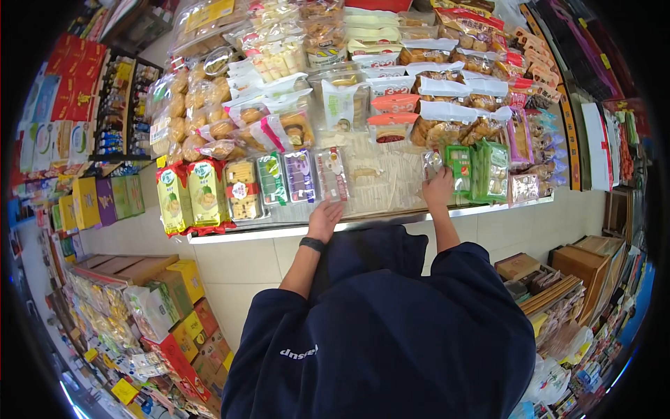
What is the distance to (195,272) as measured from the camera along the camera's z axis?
5.180ft

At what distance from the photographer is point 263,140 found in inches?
23.20

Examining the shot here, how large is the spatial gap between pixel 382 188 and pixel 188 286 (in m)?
1.714

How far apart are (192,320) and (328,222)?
1651mm

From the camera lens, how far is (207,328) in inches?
59.04

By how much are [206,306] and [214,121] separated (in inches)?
70.96

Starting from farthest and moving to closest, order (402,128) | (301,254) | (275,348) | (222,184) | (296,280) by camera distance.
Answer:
(222,184) → (402,128) → (301,254) → (296,280) → (275,348)

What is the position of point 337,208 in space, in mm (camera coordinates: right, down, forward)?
(17, -19, 657)

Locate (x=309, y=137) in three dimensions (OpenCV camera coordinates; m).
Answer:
(-0.068, -0.232, 0.617)

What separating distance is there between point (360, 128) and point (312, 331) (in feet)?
1.909

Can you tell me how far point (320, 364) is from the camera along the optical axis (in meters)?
0.215

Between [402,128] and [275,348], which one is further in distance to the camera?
[402,128]

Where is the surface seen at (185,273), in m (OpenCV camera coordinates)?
(-1.229, 0.495, 1.434)

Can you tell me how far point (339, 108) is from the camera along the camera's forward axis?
1.833 ft

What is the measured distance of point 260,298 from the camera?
41.6 cm

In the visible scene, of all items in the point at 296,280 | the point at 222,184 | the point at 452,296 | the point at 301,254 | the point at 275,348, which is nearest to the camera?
the point at 452,296

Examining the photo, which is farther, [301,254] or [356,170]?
[356,170]

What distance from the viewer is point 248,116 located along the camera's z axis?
54.1cm

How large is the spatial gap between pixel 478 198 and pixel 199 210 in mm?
904

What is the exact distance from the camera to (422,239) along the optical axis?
58.5cm

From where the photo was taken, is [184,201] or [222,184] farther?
[222,184]

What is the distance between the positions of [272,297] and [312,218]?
0.238 m

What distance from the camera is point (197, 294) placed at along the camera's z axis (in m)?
1.520
